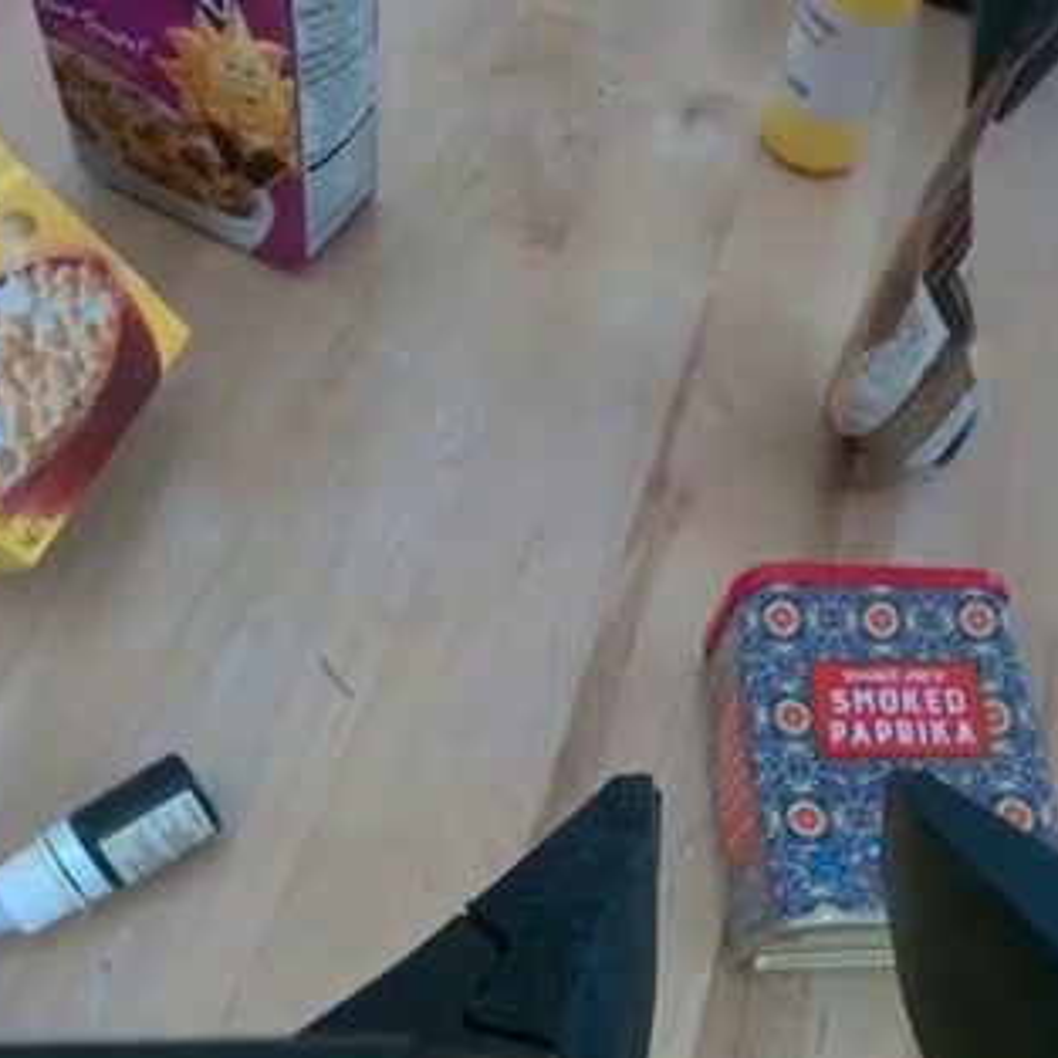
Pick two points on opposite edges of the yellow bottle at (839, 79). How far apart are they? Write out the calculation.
Actual size ≈ 3.1 cm
Edges: (783, 61), (876, 92)
Size in pixels = √((876 - 783)² + (92 - 61)²) = 98 px
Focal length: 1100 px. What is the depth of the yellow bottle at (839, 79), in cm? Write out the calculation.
Depth = focal length × actual size / size in pixels = 1100 × 3.1 / 98 = 34.8 cm
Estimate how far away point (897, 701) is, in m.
0.233
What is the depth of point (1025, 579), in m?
0.312
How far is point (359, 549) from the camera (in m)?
0.273
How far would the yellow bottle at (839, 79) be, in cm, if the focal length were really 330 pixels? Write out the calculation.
Depth = focal length × actual size / size in pixels = 330 × 3.1 / 98 = 10.4 cm
